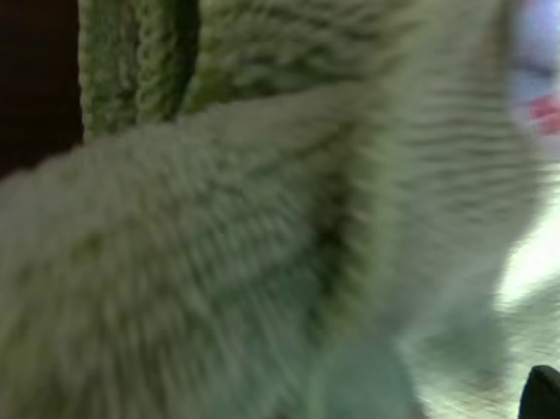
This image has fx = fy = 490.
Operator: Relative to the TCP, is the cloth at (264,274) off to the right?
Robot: no
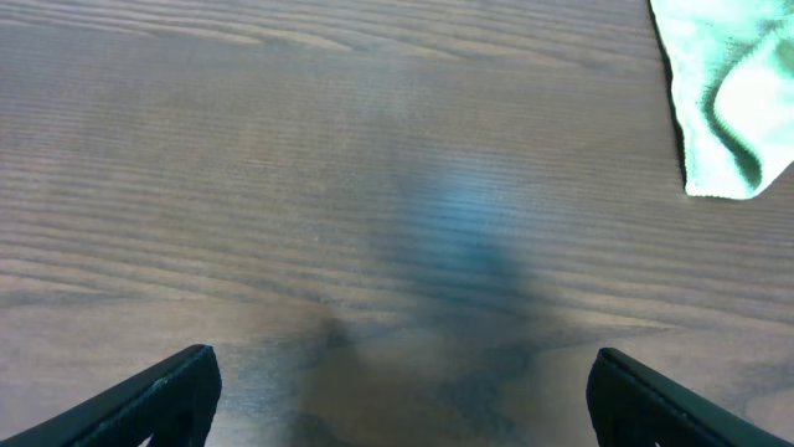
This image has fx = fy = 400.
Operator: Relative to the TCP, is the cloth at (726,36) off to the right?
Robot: yes
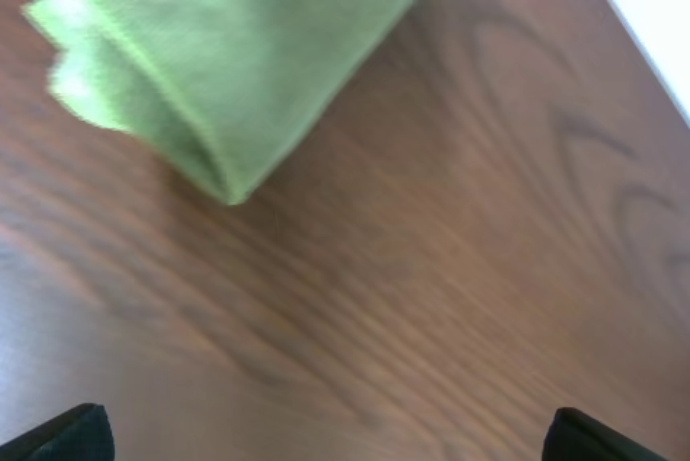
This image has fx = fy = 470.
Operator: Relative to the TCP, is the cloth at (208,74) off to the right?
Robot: no
